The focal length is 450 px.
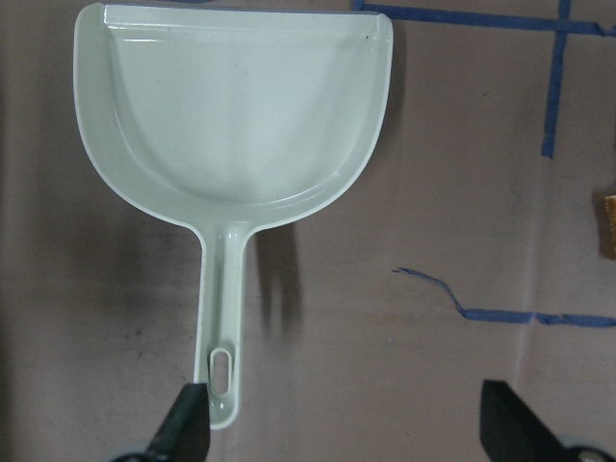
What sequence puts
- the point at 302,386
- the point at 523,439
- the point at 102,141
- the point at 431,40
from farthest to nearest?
the point at 302,386
the point at 431,40
the point at 102,141
the point at 523,439

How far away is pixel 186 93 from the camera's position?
0.356 m

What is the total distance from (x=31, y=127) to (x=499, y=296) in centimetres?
40.9

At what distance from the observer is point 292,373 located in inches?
15.05

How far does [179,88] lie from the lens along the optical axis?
0.355 m

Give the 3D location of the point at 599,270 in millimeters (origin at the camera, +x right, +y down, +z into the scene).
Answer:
(243, 34, 375)

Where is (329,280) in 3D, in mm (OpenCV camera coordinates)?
(16, 41, 375)

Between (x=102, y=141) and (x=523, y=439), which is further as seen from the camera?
(x=102, y=141)

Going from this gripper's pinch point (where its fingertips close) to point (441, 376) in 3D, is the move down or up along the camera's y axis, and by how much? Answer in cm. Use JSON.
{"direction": "down", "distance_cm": 6.7}

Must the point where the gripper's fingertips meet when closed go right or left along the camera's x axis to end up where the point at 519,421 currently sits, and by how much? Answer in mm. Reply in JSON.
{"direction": "right", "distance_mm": 44}

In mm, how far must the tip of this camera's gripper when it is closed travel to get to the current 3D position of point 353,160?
208

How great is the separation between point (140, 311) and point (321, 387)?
16.7 cm

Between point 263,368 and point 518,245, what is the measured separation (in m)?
0.238

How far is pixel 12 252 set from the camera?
1.213 ft

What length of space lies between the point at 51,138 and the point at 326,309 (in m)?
0.264

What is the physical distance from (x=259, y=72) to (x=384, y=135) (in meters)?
0.112

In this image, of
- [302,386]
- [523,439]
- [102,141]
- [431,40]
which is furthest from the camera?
[302,386]

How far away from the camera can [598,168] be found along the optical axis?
36.7 cm

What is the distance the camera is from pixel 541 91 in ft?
1.183

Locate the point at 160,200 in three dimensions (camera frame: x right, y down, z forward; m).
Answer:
(-0.110, -0.022, 0.328)

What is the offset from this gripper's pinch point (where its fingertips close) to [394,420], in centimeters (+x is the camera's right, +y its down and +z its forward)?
(6.1, 10.6, 22.7)

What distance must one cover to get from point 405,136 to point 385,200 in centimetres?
5.5

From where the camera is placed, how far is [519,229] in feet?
1.218

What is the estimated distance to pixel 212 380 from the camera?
29.5 cm

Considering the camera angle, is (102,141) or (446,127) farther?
(446,127)

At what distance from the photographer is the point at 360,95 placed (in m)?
0.355

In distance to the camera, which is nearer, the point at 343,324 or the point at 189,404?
the point at 189,404
